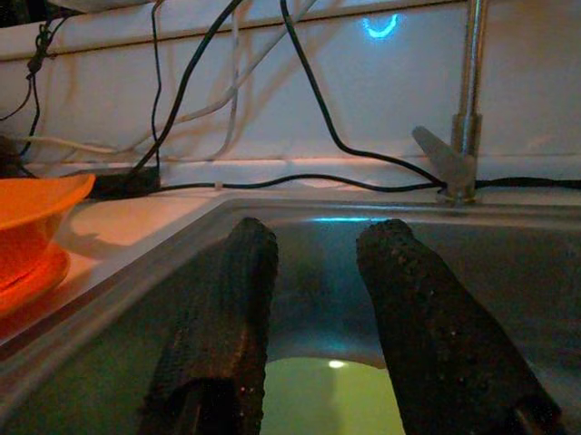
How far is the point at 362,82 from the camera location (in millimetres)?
419

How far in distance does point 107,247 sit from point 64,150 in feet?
1.089

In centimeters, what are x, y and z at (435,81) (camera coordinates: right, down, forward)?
(15.7, -14.4, 39.5)

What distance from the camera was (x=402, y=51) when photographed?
39.8 cm

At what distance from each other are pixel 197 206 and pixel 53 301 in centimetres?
21.3

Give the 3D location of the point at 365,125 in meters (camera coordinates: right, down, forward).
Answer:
(0.089, -0.105, 0.435)

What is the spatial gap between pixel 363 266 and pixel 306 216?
0.988 feet

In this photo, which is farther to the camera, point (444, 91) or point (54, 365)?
point (444, 91)

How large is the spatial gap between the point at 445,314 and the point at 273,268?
0.143ft

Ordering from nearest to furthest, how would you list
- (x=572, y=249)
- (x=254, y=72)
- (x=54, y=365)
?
(x=54, y=365) < (x=572, y=249) < (x=254, y=72)

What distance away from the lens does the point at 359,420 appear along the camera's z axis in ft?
0.913

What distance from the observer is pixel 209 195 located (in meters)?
0.489

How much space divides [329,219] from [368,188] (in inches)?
3.29

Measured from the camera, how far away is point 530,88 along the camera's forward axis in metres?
0.382

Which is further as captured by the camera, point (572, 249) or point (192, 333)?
point (572, 249)

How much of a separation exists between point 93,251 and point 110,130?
27.1cm

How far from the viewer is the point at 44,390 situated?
0.193 meters

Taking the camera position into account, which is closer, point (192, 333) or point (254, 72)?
point (192, 333)

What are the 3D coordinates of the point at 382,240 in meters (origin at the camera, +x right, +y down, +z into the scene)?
(0.022, 0.007, 0.089)

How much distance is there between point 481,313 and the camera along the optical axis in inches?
2.51

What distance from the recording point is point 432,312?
6.4 centimetres

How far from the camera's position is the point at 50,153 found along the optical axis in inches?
23.35

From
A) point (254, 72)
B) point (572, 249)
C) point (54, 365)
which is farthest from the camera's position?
point (254, 72)
